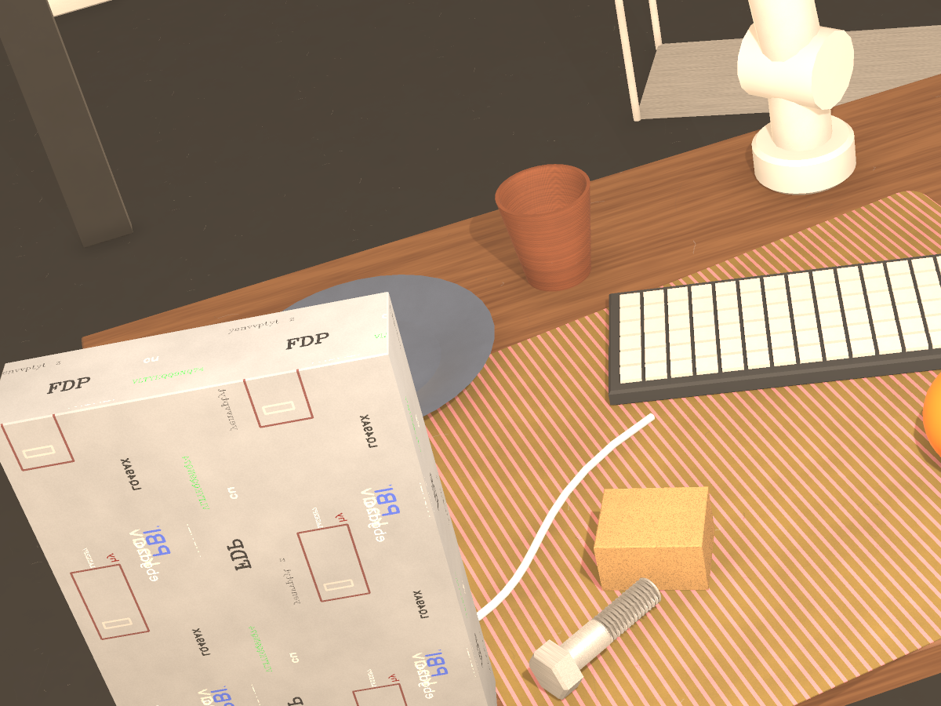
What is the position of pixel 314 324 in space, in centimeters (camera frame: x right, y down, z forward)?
(-8.1, -1.5, 87.1)

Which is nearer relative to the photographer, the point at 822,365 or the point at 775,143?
the point at 822,365

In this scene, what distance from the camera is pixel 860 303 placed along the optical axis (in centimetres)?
127.1

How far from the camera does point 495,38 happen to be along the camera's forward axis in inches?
127.15

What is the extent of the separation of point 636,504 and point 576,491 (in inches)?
3.53

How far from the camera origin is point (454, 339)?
1352 millimetres

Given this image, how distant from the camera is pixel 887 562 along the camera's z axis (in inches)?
42.36

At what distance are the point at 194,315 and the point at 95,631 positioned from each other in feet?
1.851

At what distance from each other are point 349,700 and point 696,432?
1.182 ft

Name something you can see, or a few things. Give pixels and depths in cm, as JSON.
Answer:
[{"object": "box", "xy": [655, 538], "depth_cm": 107.7}, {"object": "bolt", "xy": [590, 639], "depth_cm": 104.1}]

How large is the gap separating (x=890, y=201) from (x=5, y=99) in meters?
2.464

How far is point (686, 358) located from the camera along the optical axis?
4.134 feet

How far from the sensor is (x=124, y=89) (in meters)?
3.376

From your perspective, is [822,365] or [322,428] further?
[822,365]

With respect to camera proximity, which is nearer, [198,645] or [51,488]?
[51,488]

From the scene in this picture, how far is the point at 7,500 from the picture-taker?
2362 millimetres

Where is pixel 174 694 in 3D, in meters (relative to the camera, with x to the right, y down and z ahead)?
(-0.172, 0.199, 0.976)

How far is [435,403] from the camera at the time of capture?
4.187 feet
